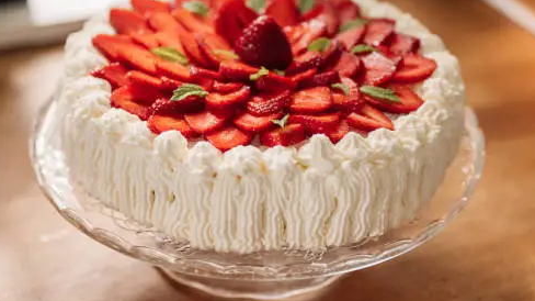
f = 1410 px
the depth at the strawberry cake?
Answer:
94.4 centimetres
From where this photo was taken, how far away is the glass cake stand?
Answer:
91.3 centimetres
